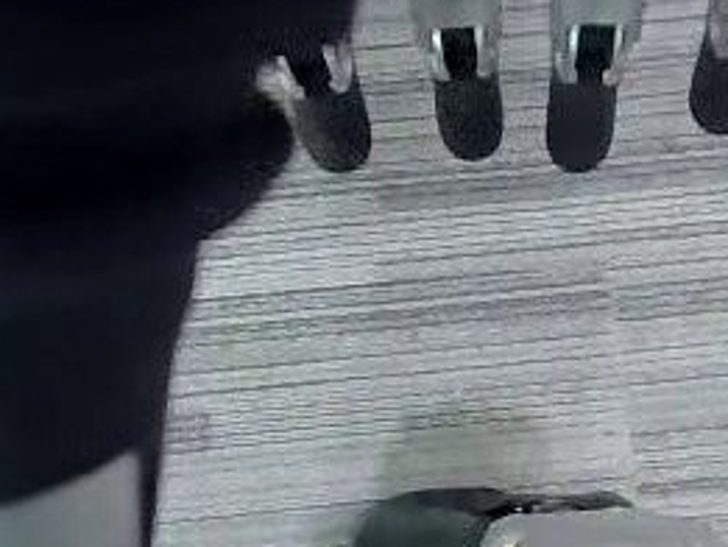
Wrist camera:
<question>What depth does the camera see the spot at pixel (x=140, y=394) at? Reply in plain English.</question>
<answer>It's about 7.6 cm away.</answer>
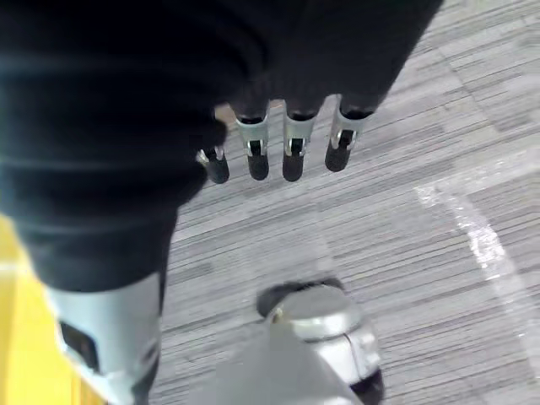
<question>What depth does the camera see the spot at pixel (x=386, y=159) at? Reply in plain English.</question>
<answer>It's about 57.8 cm away.</answer>
